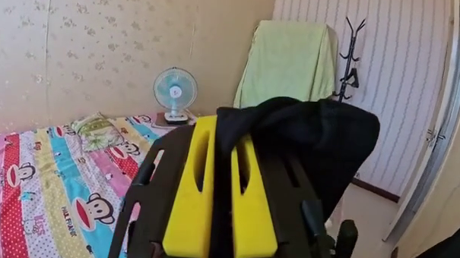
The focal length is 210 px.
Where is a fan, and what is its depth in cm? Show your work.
Location: (176, 90)
Opposite edges: (155, 95), (195, 95)
Size in pixels = 195 - 155 = 40 px
Physical size: about 31.8 cm
Depth = focal length * physical size / size in pixels = 210 * 31.8 / 40 = 166.9 cm
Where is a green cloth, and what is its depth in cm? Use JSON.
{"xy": [295, 60], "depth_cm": 206.7}
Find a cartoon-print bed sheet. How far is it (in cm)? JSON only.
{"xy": [46, 206], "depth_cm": 63.2}
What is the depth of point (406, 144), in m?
1.762
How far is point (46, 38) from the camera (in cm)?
105.9
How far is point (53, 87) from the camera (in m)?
1.188
